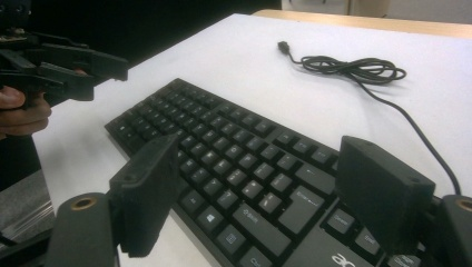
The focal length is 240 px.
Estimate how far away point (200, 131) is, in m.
0.261
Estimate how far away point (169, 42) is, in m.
0.622
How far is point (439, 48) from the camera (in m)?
0.313
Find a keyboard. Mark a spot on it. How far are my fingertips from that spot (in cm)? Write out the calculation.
Where the fingertips would meet: at (254, 147), depth ≈ 11.2 cm
Keyboard: at (261, 209), depth ≈ 18.2 cm
Ahead = object depth - fingertip depth = 18.2 - 11.2 = 7.0 cm
Right of the fingertips ≈ 1.0 cm
Down from the fingertips ≈ 5.1 cm
Straight-line distance = √(ahead² + right² + down²) = √(7.0² + 1.0² + 5.1²) = 8.7 cm
